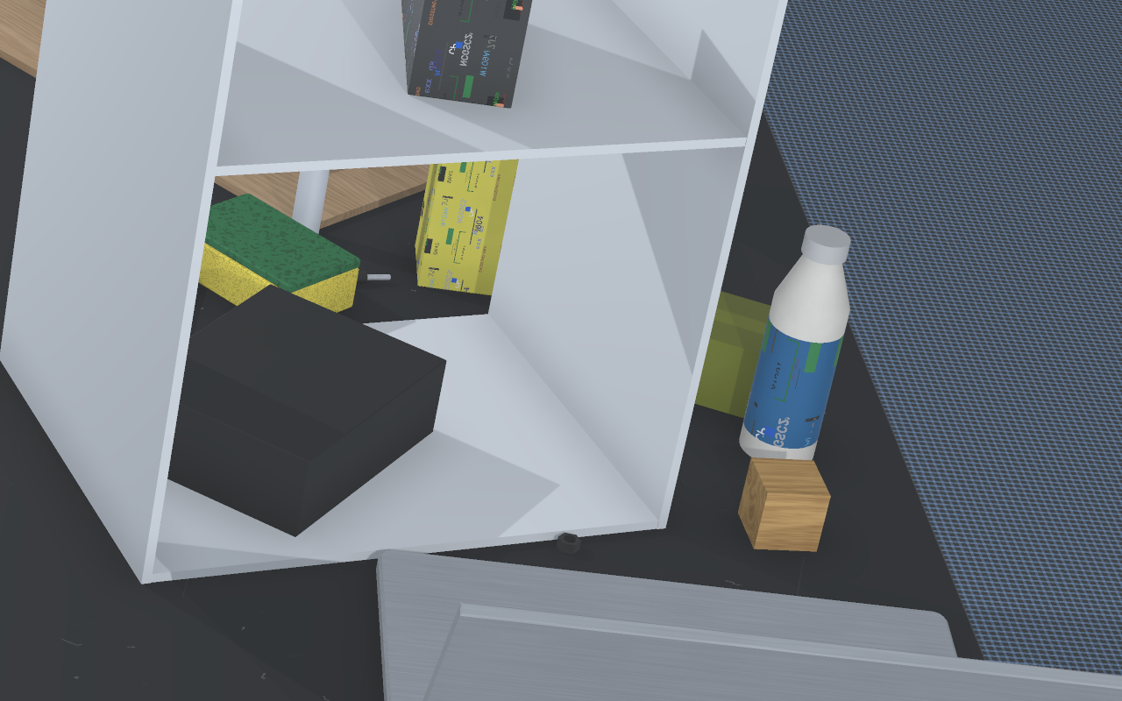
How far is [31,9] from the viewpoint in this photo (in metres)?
2.993

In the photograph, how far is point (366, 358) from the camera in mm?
2515

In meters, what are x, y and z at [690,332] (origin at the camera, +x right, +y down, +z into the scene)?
(0.080, -0.011, 2.462)

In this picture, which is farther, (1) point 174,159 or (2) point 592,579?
(2) point 592,579

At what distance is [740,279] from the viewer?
2.836 m

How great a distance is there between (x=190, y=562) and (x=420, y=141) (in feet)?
0.970

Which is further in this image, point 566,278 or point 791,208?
point 791,208

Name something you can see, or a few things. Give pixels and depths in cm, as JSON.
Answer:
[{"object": "bottle", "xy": [799, 351], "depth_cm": 257.2}, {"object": "sponge", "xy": [273, 256], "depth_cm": 265.8}]

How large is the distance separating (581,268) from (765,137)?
1.631ft

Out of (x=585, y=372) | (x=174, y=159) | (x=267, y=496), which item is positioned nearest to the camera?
(x=174, y=159)

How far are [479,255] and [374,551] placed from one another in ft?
1.189

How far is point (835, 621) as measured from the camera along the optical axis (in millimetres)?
2440

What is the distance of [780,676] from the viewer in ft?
6.808

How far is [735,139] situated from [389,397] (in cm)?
28.1

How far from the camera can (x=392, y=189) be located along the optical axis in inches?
111.97

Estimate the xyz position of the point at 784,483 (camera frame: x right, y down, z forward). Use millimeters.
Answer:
(142, 84, 2514)

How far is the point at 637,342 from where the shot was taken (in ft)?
8.280

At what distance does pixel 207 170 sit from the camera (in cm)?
222.3
